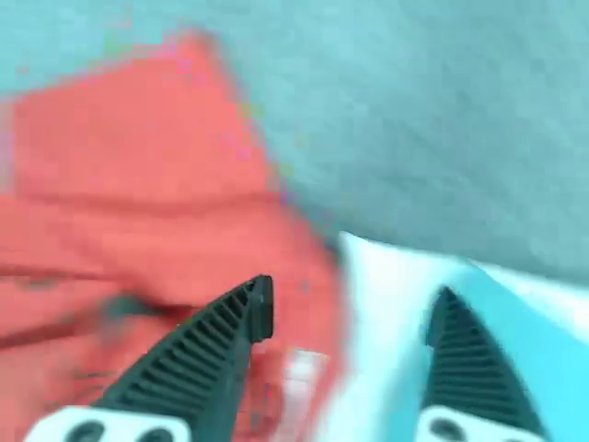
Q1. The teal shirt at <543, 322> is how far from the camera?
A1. 8.2 inches

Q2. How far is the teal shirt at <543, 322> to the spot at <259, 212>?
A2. 6.0 inches

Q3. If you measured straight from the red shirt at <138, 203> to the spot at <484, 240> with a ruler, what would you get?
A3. 6.9 inches

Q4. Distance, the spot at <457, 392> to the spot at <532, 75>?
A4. 7.4 inches

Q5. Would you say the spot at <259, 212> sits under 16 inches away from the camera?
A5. Yes

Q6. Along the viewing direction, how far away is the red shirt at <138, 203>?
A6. 8.2 inches

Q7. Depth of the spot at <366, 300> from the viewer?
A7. 8.3 inches

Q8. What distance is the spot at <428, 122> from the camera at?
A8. 8.3 inches

